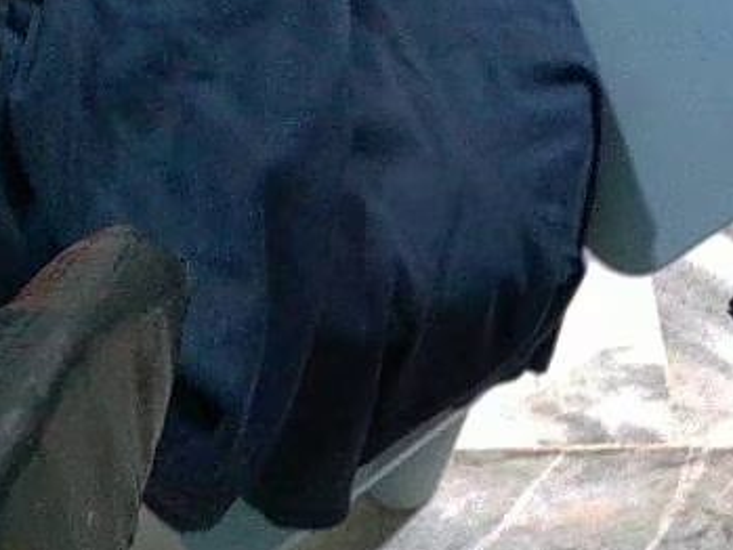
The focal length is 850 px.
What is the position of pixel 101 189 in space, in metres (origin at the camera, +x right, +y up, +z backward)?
(-0.086, 0.028, -0.276)

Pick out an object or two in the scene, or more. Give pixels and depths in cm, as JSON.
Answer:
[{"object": "navy garment", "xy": [295, 114], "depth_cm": 31.9}]

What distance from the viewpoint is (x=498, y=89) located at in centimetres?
39.9

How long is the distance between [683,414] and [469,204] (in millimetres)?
796

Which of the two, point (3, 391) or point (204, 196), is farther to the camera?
point (204, 196)

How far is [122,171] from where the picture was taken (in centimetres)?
28.2

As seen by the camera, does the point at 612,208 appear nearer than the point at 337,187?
No

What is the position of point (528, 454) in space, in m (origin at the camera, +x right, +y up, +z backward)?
(0.187, -0.207, -0.969)

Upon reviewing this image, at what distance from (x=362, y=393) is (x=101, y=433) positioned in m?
0.273

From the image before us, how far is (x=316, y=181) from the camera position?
31.0 centimetres

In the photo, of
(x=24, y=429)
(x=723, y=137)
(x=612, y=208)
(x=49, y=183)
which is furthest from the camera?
(x=612, y=208)

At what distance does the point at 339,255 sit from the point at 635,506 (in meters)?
0.775

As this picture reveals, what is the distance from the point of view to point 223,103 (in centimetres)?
30.8

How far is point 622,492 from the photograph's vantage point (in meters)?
0.972

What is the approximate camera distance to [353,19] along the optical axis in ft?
1.227

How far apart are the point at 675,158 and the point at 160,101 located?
1.000 feet

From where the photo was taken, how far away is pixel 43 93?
0.905 feet

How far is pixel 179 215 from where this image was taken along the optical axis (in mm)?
283
